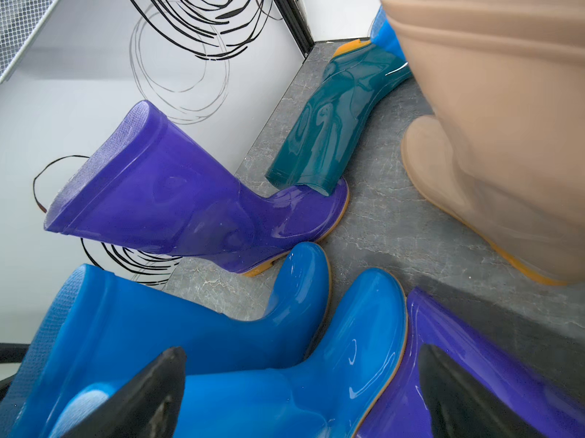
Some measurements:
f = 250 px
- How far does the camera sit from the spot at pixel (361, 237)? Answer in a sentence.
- Looking through the camera, the spot at pixel (361, 237) is about 355 millimeters away.
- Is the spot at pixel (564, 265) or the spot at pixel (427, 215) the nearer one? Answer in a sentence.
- Between the spot at pixel (564, 265) and the spot at pixel (427, 215), the one that comes first in depth is the spot at pixel (564, 265).
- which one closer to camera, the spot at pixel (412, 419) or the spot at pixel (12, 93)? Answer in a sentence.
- Comparing the spot at pixel (412, 419) and the spot at pixel (12, 93), the smaller distance from the camera belongs to the spot at pixel (412, 419).
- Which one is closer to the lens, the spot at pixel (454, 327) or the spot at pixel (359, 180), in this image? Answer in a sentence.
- Checking the spot at pixel (454, 327) against the spot at pixel (359, 180), the one with less depth is the spot at pixel (454, 327).
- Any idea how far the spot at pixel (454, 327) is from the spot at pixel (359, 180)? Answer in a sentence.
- Measured point to point, the spot at pixel (454, 327) and the spot at pixel (359, 180) are 233 millimeters apart.
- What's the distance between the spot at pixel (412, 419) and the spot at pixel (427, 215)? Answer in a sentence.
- Measured in 3D, the distance from the spot at pixel (412, 419) to the spot at pixel (427, 215) is 212 millimeters.
